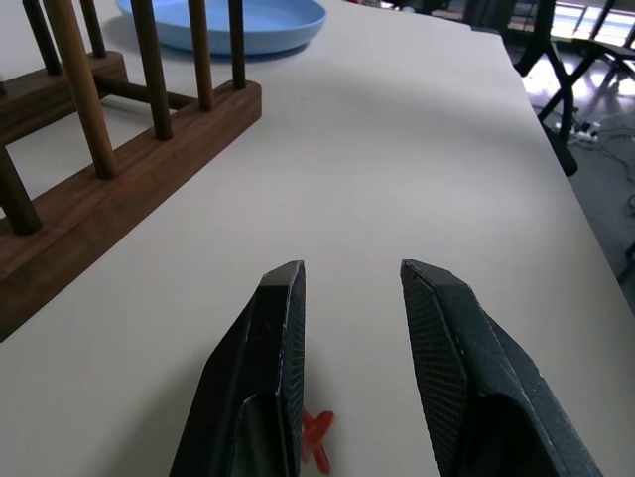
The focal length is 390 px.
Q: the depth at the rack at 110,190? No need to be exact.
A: 15 centimeters
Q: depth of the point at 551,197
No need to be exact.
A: 22 centimeters
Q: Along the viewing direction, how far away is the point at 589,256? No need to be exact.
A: 18 centimeters
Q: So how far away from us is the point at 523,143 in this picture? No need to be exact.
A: 27 centimeters
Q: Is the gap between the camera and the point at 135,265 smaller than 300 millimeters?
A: yes
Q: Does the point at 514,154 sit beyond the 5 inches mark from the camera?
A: yes
